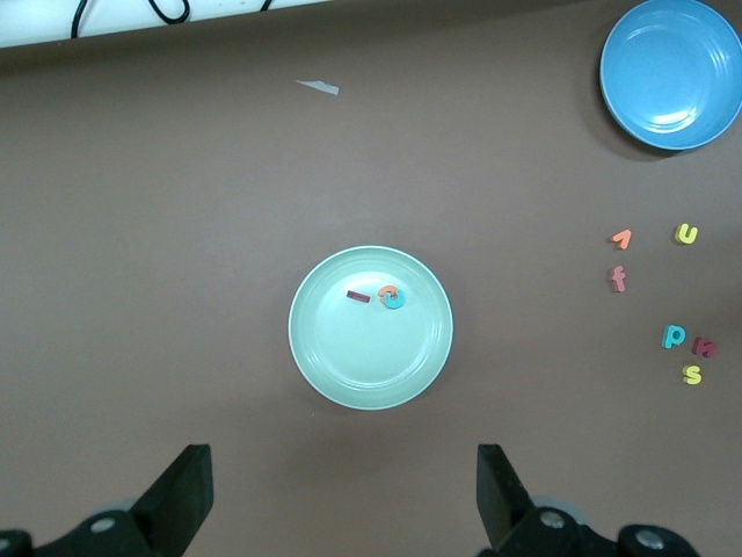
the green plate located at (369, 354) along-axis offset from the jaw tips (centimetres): 39.1
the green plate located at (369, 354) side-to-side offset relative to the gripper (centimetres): 0.3 to the right
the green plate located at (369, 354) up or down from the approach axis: down
